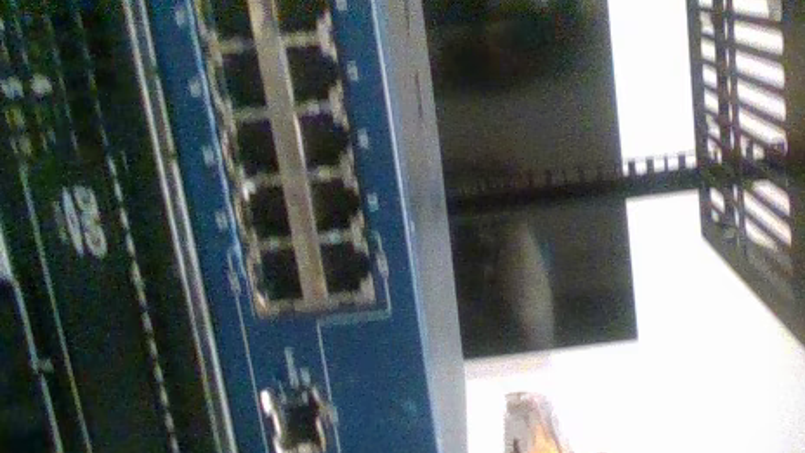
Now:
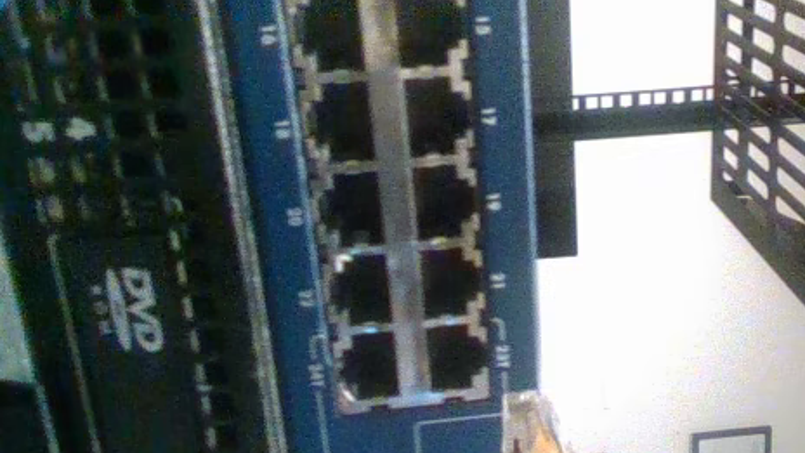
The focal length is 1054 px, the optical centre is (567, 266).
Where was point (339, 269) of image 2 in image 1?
[245, 195]
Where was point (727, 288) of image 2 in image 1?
[793, 365]
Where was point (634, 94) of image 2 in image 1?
[648, 161]
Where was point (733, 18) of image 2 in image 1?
[707, 69]
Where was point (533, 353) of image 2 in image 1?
[404, 264]
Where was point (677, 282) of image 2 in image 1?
[742, 359]
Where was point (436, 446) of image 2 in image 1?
[335, 343]
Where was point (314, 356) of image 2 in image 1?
[232, 266]
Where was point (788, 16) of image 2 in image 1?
[743, 55]
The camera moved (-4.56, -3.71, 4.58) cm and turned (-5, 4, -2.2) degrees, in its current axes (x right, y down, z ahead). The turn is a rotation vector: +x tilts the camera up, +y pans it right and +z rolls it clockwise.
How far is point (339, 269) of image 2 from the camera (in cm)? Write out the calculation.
Match in image 1: (245, 195)
Lens distortion: small
Corrected for the turn = (245, 195) rotated by (5, -4, 2.2) degrees = (164, 85)
Shift in y = 85 − 269 = -184 px
Pixels from centre = 85 − 266 = -181 px
Depth = (focal length × move down − pixels from centre × move ahead) / shift = (1054 × (-3.71) − (-181) × 4.58) / (-184) = (-3910.34 − (-828.98)) / (-184) = -3081.36 / (-184) = 16.7 cm
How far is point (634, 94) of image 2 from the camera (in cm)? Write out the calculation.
Match in image 1: (648, 161)
Lens distortion: small
Corrected for the turn = (648, 161) rotated by (5, -4, 2.2) degrees = (581, 69)
Shift in x = 581 − 634 = -53 px
Pixels from centre = 581 − 567 = 14 px
Depth = (focal length × move right − pixels from centre × move ahead) / shift = (1054 × (-4.56) − 14 × 4.58) / (-53) = (-4806.24 − 64.12) / (-53) = -4870.36 / (-53) = 91.9 cm
